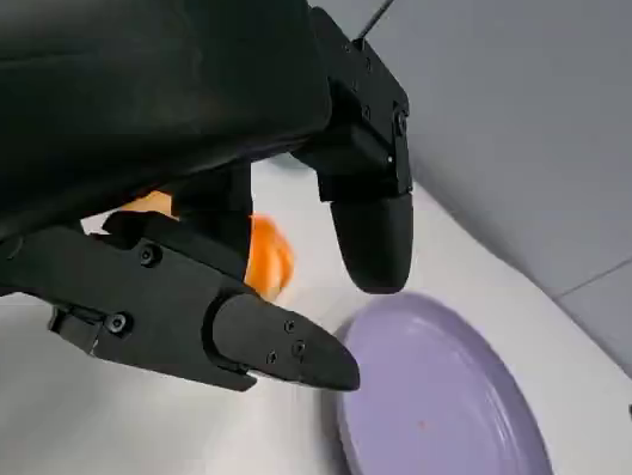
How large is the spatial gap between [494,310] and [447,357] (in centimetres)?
11.9

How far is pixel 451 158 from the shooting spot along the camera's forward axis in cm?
49.6

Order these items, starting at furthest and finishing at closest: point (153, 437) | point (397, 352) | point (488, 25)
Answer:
point (488, 25) > point (397, 352) > point (153, 437)

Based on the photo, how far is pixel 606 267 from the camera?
19.30 inches

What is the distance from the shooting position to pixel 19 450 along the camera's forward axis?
0.573 feet

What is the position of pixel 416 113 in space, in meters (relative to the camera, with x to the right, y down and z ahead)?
(0.104, -0.129, 0.486)

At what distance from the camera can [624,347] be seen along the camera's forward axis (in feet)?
1.730

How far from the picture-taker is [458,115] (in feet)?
1.544

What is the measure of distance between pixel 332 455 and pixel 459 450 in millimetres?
103

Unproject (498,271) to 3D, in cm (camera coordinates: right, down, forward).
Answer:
(19.3, 3.6, 48.9)

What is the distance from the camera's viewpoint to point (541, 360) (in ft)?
1.442

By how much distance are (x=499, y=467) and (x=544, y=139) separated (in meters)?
0.305

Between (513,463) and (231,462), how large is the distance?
0.689 ft

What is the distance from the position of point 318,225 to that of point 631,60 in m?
0.303

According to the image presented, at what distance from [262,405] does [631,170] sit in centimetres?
40.7

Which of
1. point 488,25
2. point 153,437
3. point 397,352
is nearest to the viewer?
point 153,437

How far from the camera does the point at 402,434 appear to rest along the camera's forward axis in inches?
11.08

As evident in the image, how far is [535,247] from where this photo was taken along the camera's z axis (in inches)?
19.99

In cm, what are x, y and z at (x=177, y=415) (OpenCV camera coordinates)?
(-6.3, 8.1, 21.4)

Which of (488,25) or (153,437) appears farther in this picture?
(488,25)

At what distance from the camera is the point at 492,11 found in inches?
16.26

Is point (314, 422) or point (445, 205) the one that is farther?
point (445, 205)

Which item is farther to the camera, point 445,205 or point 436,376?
point 445,205
